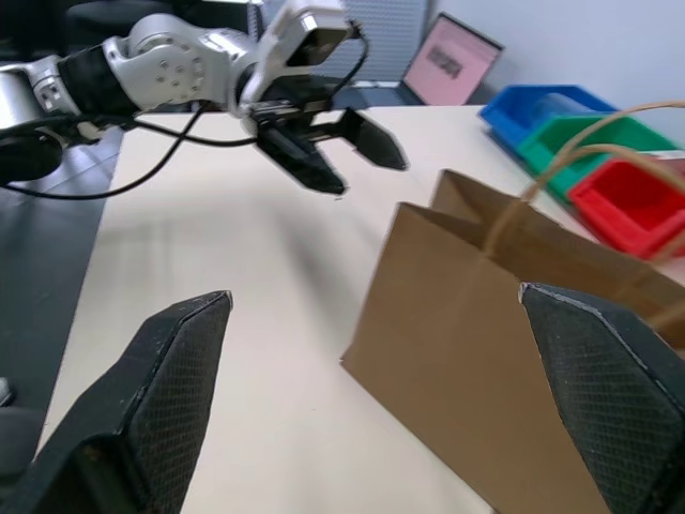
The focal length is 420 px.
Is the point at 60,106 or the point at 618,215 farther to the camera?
the point at 618,215

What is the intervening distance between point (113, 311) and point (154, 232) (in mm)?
96

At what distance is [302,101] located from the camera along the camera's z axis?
30.8 centimetres

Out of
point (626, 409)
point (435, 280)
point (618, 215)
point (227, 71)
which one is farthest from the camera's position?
point (618, 215)

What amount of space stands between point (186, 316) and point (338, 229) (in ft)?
1.23

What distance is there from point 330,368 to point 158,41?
27.3cm

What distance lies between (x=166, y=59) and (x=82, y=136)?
0.09m

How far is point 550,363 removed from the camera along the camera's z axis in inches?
3.55

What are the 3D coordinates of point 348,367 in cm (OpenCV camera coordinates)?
(1.0, 8.4, 31.8)

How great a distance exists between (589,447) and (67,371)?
0.33 metres

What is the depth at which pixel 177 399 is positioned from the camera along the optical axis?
70 millimetres

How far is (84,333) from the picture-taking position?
1.047 feet

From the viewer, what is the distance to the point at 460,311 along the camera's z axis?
0.717 ft

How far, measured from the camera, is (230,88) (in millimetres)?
325

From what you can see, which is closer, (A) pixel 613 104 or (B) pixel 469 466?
(B) pixel 469 466

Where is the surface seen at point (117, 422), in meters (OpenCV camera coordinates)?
(-0.029, 0.022, 0.056)

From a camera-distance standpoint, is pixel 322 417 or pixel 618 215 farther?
pixel 618 215

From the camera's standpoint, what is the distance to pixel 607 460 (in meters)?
0.07

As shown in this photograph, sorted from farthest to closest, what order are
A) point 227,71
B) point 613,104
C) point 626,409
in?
point 613,104 → point 227,71 → point 626,409

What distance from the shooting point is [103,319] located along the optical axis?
329mm

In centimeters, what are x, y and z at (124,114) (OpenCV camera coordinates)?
(-16.5, -11.3, 32.4)

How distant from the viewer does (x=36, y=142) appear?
0.31 m

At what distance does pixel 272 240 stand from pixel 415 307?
213 millimetres
